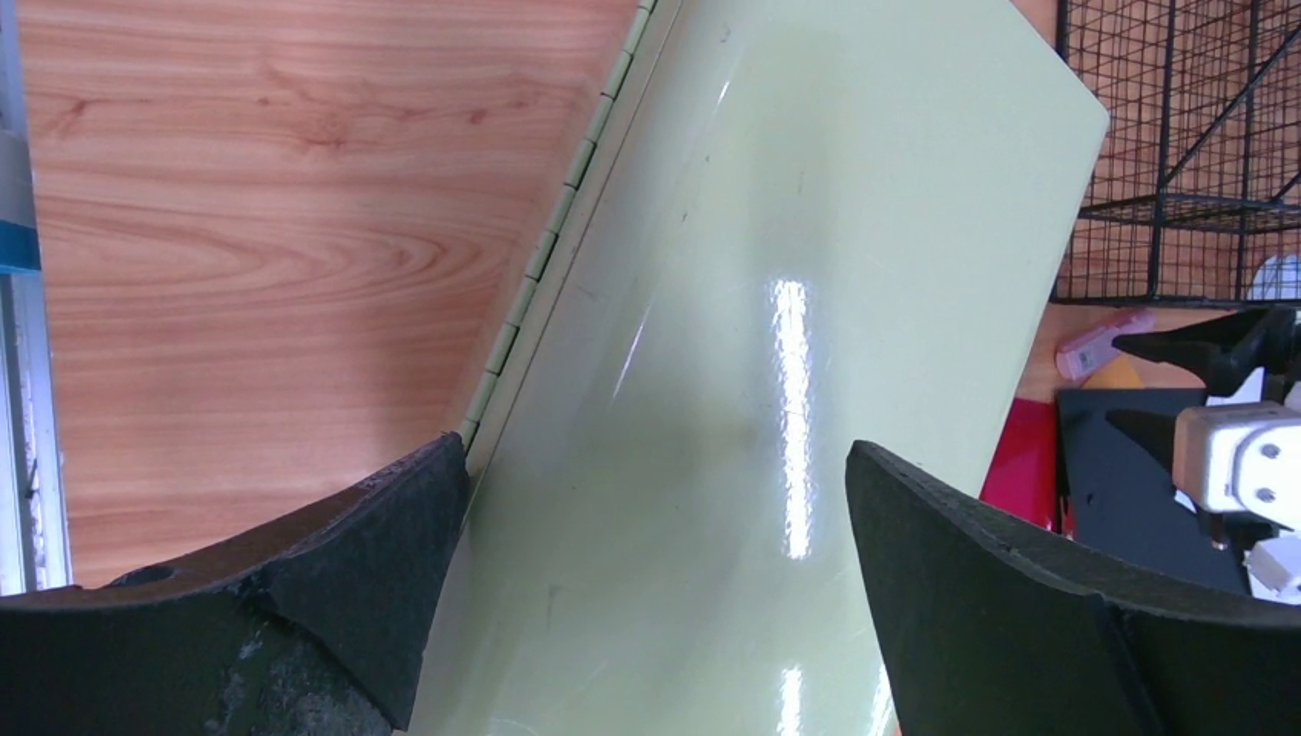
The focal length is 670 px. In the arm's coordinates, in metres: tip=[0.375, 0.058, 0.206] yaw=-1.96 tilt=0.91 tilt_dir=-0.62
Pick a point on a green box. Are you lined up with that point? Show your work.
Green box: pixel (798, 232)
Going straight down, the gripper lands at: (656, 452)
Gap right in the image ≈ 0.033 m
Gap up in the image ≈ 0.051 m
Image right, in the arm's axes = (cos(yaw), sin(yaw)) = (cos(-1.96), sin(-1.96)) = (-0.379, -0.925)
Image up, in the arm's axes = (-sin(yaw), cos(yaw)) = (0.925, -0.379)
Move = gap right × image right + gap up × image up = 0.033 × (-0.379, -0.925) + 0.051 × (0.925, -0.379) = (0.035, -0.050) m
New position = tip + move = (0.375, 0.058) + (0.035, -0.050) = (0.410, 0.008) m
Length of the move = √(0.035² + (-0.050)²) = 0.061 m
Lined up (within 0.02 m)? 0.061 ≥ 0.02, so no
